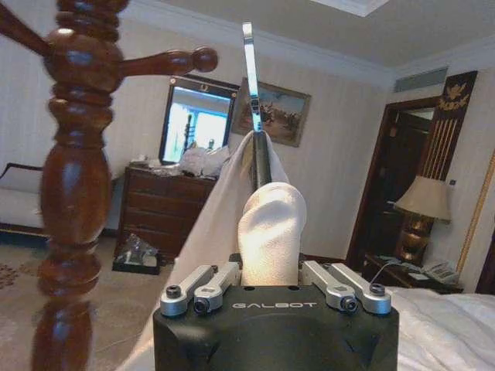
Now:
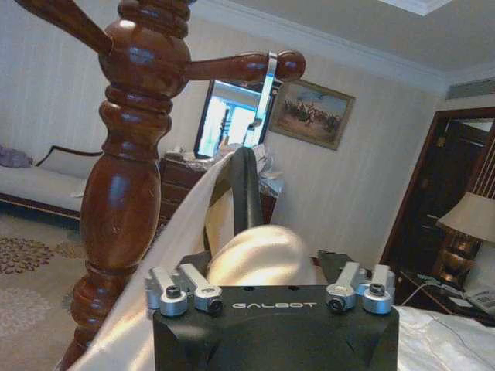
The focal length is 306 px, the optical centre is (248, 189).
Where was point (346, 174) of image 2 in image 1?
[310, 169]
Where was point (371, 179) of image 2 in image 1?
[333, 172]
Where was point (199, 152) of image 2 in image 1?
[165, 159]
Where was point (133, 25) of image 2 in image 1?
[70, 32]
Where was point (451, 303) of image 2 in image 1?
[410, 278]
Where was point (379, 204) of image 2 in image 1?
[343, 195]
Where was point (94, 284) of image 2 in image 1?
[58, 260]
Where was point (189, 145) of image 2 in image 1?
[153, 153]
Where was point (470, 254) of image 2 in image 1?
[425, 232]
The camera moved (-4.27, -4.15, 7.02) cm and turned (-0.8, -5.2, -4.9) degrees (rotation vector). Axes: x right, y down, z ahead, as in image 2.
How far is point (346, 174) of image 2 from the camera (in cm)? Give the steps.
Match in image 1: (310, 169)
Lens distortion: small
Corrected for the turn = (310, 169) rotated by (0.8, 5.2, 4.9) degrees = (341, 171)
Parallax in x = 341 − 346 = -5 px, too small to triangulate
Depth by eye ≈ 353.9 cm
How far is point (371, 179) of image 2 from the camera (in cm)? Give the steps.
Match in image 1: (333, 172)
Lens distortion: small
Corrected for the turn = (333, 172) rotated by (0.8, 5.2, 4.9) degrees = (365, 176)
Parallax in x = 365 − 371 = -6 px, too small to triangulate
Depth by eye ≈ 357.4 cm
